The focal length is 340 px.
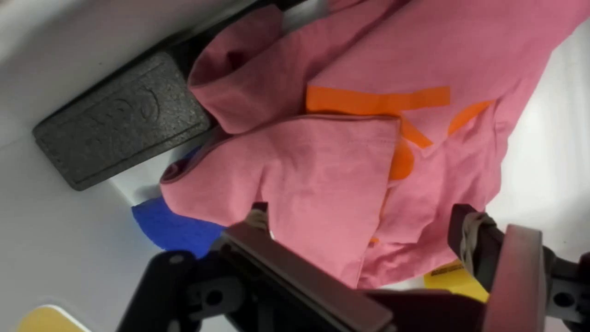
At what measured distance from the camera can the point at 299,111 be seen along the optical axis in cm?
20.5

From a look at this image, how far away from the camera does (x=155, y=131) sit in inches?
8.08

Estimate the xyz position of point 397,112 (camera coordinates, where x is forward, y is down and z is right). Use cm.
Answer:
(19.8, -3.2, 5.9)

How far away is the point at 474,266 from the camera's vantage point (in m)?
0.141

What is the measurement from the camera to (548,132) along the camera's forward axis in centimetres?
21.8

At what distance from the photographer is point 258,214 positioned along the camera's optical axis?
0.462 ft

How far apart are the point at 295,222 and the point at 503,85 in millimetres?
147

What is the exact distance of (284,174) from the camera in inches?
8.07

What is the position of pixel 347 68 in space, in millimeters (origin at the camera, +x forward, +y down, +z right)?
(185, -54, 28)

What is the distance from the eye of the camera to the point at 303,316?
0.265 ft

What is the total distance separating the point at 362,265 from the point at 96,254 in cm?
19.7

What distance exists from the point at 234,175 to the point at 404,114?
0.347 ft

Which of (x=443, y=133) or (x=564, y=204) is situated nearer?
(x=443, y=133)

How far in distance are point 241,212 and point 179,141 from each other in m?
0.057

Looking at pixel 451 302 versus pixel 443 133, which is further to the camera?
pixel 443 133

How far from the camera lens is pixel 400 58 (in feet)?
0.584

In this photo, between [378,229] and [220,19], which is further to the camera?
[378,229]

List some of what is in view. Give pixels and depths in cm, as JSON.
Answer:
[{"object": "pink cloth", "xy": [323, 175], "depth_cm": 21.5}, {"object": "white bin", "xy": [548, 152], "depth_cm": 22.6}]
